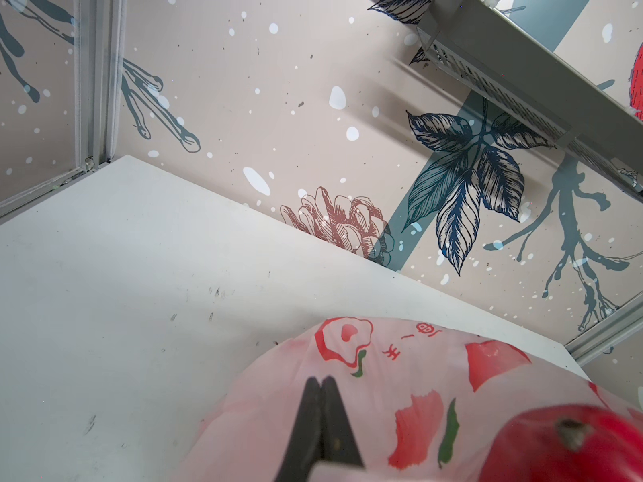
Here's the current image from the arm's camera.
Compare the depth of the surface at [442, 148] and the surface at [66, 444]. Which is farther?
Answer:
surface at [442, 148]
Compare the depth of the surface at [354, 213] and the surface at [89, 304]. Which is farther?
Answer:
surface at [354, 213]
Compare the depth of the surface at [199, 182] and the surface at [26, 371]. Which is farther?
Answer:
surface at [199, 182]
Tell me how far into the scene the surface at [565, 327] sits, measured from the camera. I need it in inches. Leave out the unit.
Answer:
29.0
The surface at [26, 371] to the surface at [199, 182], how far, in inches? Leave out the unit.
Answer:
14.4
